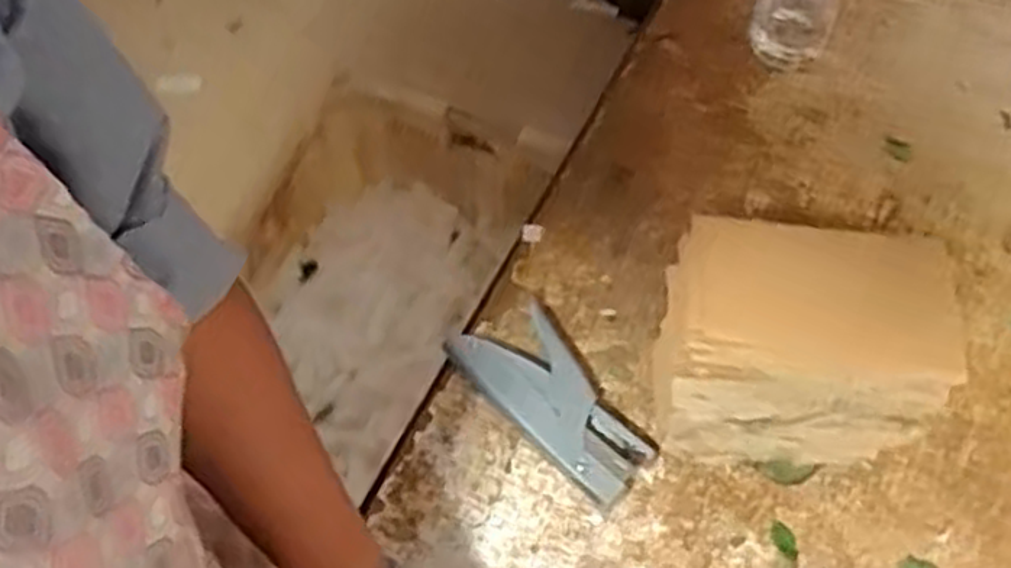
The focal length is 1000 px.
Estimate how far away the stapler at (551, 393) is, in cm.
66.5
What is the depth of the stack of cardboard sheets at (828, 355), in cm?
60.6
